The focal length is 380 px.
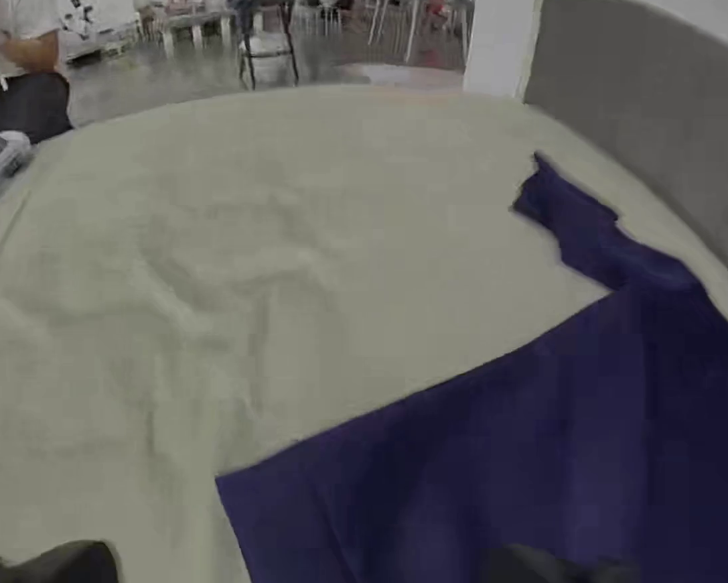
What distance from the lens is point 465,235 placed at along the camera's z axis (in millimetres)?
384

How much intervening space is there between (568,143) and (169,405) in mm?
842

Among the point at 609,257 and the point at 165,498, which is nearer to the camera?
the point at 165,498

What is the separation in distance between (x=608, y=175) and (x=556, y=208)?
0.326 meters

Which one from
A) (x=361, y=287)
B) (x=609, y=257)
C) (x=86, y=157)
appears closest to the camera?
(x=361, y=287)

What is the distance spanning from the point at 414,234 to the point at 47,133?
0.927 m

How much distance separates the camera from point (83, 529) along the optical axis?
0.482 feet

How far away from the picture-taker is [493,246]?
37.8 centimetres

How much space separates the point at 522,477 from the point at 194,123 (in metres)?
0.678

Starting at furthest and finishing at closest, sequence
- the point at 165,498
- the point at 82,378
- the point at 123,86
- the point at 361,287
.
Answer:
the point at 123,86 > the point at 361,287 > the point at 82,378 > the point at 165,498

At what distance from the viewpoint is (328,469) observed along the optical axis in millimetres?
185

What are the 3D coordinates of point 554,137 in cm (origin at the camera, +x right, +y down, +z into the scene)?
(39.7, -33.2, 71.3)

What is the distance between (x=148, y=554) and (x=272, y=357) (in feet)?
0.493

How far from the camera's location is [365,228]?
0.372 metres

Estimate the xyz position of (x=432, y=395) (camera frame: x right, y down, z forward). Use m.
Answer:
(0.045, 0.064, 0.236)

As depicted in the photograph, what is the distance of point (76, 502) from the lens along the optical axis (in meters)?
0.157

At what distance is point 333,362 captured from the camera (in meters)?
0.254

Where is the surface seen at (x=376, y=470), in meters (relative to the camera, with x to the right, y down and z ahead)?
(0.009, 0.094, 0.188)

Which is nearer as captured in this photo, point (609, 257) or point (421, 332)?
point (421, 332)

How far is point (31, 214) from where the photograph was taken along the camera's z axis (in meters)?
0.382

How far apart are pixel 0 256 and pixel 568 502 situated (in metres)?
0.604

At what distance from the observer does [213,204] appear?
0.387m

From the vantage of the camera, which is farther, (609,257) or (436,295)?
(609,257)
